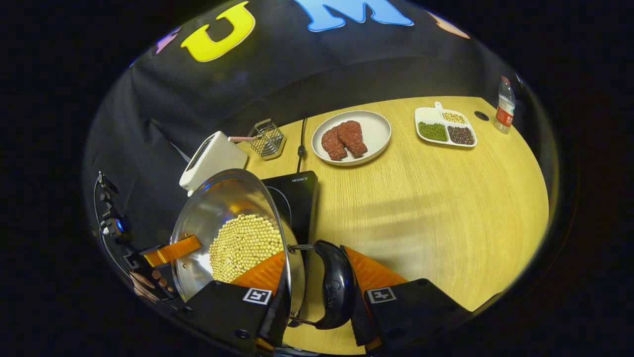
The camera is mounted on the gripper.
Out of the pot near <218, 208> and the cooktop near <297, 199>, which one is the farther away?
Probably the cooktop.

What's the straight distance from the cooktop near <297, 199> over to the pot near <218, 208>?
About 14.1 cm apart.

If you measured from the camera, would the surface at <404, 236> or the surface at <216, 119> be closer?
The surface at <404, 236> is the nearer one.

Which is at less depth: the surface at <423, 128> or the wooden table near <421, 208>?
Going with the wooden table near <421, 208>.

